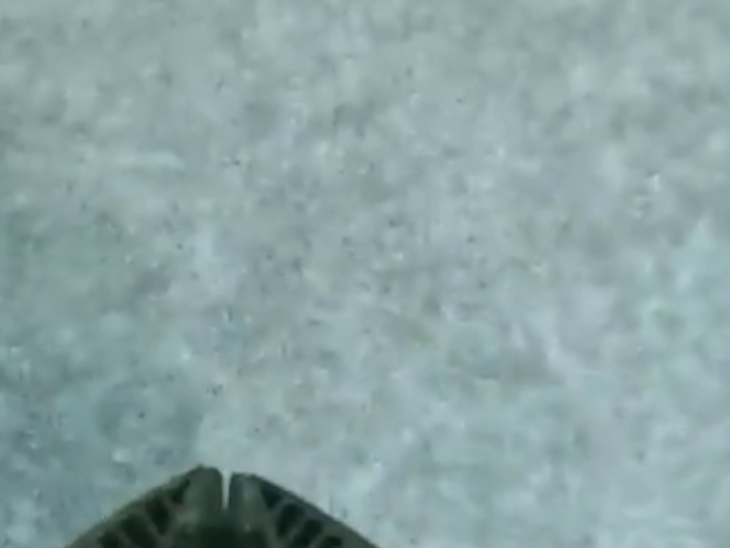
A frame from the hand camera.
1. What's the depth of point column 602, row 320 in this frame? Tell me briefly.
In camera coordinates, point column 602, row 320 has a depth of 18.6 cm.
2. distance camera point column 491, row 187
Tell me briefly.
In this image, the depth of point column 491, row 187 is roughly 19.3 cm.
3. Estimate how far point column 93, row 258 lies from point column 694, row 367 in the physical scene. Tell me briefly.
Taking depth into account, point column 694, row 367 and point column 93, row 258 are 12.1 cm apart.
4. Tell me the distance from the viewpoint to point column 307, row 328. Tell me briefly.
The estimated depth of point column 307, row 328 from the camera is 18.4 cm.
5. How far off is point column 395, row 506 from whoever took this picture? Tell me briefly.
The distance between the lens and point column 395, row 506 is 17.4 cm.
6. does point column 694, row 367 exceed 25 cm in distance from the camera
no
